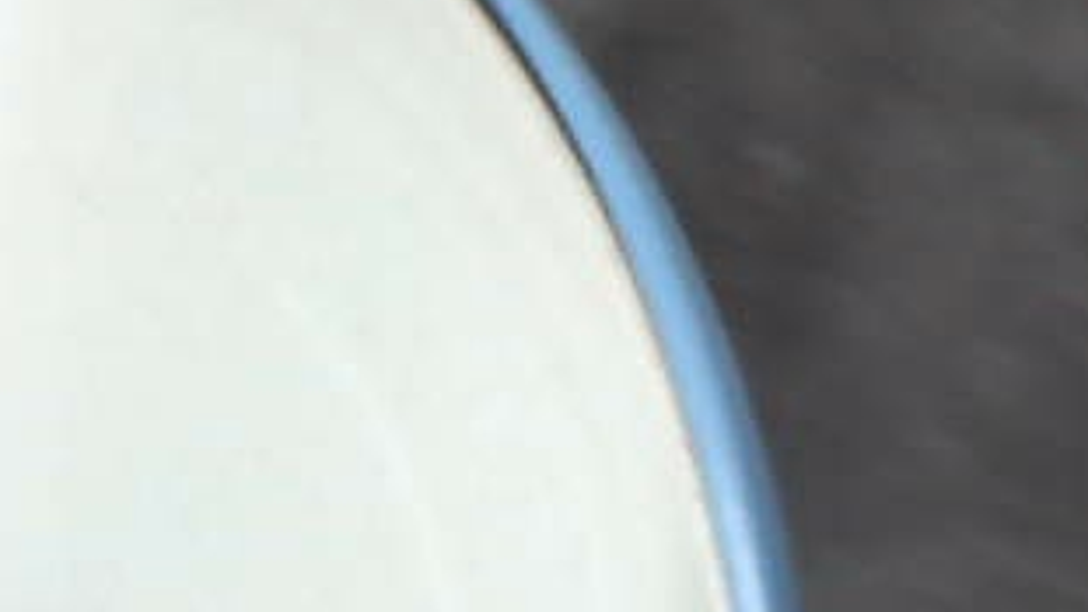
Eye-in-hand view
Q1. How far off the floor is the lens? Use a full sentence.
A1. The lens's height over the floor is 24.2 cm.

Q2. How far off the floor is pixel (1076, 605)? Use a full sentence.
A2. Measured up from the floor, pixel (1076, 605) is at 0.0 cm.

